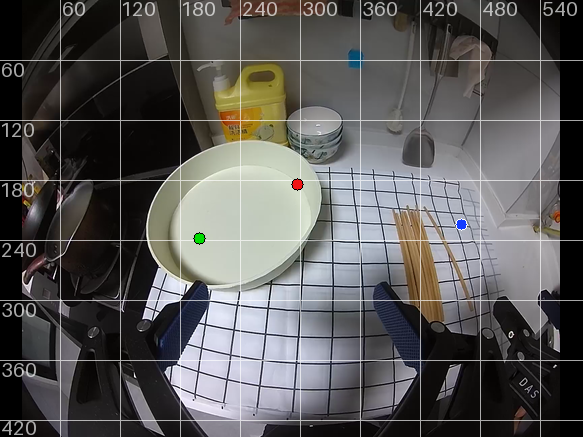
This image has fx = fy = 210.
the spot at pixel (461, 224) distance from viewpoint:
343mm
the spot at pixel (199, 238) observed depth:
329mm
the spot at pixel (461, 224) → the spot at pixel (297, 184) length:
372mm
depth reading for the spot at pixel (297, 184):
380mm
